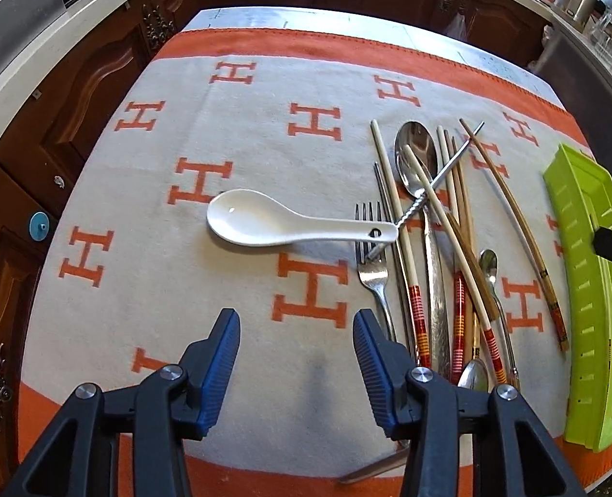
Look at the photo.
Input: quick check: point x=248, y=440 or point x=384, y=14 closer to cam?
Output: Point x=248, y=440
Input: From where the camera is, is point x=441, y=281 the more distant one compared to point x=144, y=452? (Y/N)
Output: Y
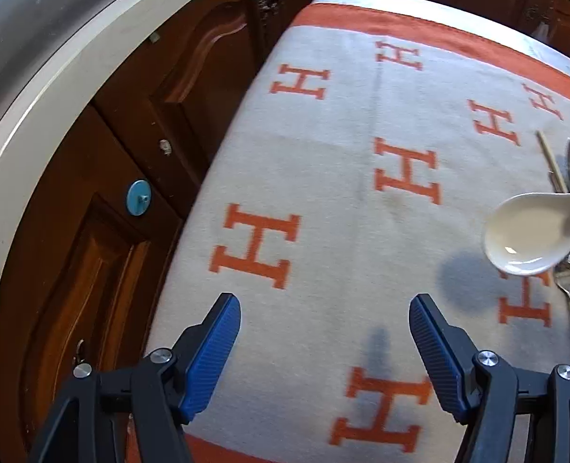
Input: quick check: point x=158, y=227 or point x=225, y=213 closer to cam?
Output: Point x=225, y=213
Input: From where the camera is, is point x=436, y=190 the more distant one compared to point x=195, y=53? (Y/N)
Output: N
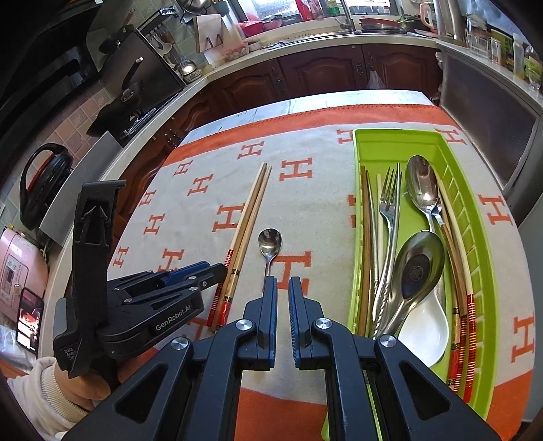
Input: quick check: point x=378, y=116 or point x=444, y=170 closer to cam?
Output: Point x=444, y=170
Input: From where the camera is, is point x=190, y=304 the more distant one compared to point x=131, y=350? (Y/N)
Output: Y
